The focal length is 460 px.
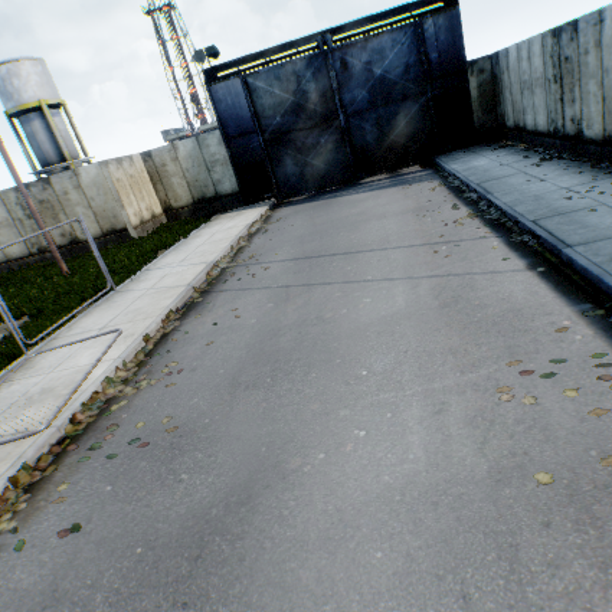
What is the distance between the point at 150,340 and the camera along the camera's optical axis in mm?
9135

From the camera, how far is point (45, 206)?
807 inches

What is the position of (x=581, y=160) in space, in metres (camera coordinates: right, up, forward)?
(7.45, 3.93, 12.18)

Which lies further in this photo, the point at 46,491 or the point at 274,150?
the point at 274,150

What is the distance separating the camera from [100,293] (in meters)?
12.7

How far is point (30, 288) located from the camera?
51.3 feet

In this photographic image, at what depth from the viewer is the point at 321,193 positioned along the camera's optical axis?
21.1 metres

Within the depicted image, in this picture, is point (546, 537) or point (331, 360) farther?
point (331, 360)

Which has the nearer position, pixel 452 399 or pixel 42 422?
pixel 452 399

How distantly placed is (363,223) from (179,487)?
10.1 m

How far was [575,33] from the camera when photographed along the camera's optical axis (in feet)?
37.7

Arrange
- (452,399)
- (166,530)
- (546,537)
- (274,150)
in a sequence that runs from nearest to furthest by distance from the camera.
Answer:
(546,537) < (166,530) < (452,399) < (274,150)

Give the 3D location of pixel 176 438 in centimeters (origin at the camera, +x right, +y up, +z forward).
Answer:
(-158, -163, 572)

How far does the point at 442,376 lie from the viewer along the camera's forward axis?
17.4ft

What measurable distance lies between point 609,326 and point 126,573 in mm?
5654

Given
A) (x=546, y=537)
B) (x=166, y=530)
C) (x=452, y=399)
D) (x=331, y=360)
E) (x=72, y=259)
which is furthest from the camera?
(x=72, y=259)

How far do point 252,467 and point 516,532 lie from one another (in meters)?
2.58

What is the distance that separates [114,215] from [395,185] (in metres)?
12.0

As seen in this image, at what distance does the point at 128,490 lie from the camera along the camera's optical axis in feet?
16.5

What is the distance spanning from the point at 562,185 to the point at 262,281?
24.3 ft

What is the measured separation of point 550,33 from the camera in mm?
12904

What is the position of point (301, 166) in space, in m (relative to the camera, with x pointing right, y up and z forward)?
(-0.15, 6.56, 21.80)

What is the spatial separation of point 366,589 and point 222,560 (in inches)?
50.1
